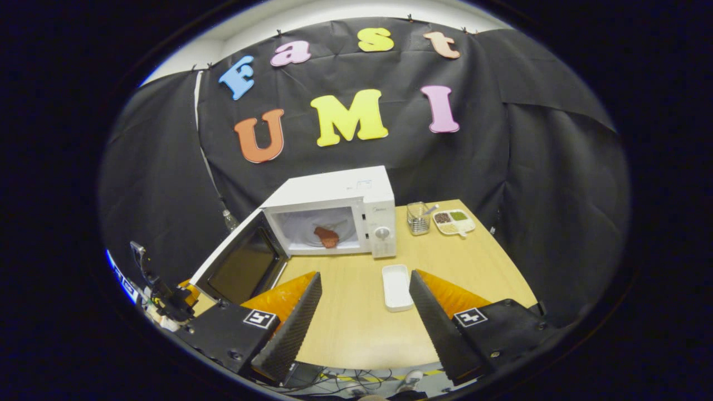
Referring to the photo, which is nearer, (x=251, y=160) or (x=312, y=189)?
(x=312, y=189)

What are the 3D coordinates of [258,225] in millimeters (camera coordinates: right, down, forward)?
(-312, 72, 484)

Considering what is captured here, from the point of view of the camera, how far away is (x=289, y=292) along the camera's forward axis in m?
0.104

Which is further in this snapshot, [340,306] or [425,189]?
[425,189]

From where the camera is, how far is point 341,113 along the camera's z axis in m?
0.803

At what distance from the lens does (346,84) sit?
0.719 m

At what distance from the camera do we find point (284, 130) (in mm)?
830

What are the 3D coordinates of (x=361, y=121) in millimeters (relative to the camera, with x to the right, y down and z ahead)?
(10, -482, 818)

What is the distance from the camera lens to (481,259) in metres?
0.466

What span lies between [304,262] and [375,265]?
260mm

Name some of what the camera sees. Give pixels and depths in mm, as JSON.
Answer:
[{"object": "light wooden table", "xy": [356, 334], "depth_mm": 326}, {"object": "small white rectangular dish", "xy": [396, 287], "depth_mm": 435}]

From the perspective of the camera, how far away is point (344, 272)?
54.1 centimetres

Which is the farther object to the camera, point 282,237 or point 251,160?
point 251,160

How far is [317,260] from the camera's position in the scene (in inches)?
23.93

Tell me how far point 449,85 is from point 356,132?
610mm

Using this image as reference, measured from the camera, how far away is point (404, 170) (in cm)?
91.8

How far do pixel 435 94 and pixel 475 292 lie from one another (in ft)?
3.230

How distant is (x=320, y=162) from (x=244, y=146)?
0.457 m
